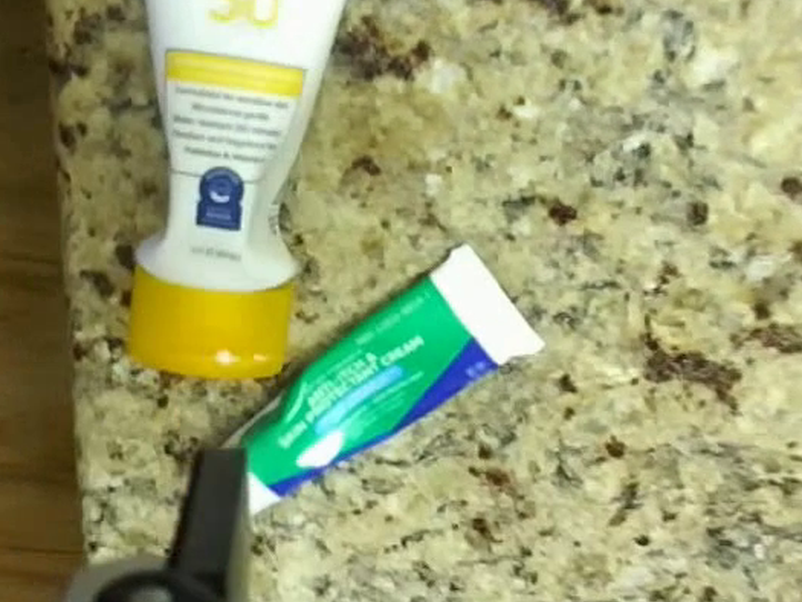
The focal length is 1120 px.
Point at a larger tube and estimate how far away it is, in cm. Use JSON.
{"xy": [251, 29], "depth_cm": 28.0}
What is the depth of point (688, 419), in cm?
34.2
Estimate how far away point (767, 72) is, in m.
0.289
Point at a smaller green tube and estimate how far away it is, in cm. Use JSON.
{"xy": [373, 390], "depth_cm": 33.3}
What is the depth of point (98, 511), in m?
0.382
